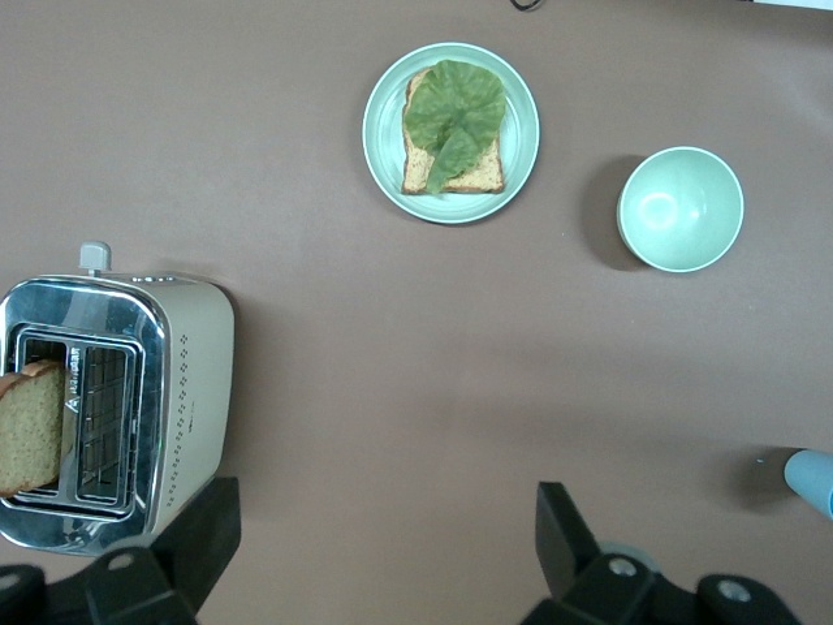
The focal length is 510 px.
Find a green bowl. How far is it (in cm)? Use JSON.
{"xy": [681, 201], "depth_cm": 58.5}
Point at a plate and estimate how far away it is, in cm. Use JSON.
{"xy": [383, 139], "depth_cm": 58.1}
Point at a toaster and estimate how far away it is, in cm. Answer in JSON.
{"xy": [143, 341], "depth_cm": 43.3}
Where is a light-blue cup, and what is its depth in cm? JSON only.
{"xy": [808, 472], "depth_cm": 58.8}
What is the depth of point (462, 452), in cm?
62.5
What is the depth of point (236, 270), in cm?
60.6
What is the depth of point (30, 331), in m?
0.428
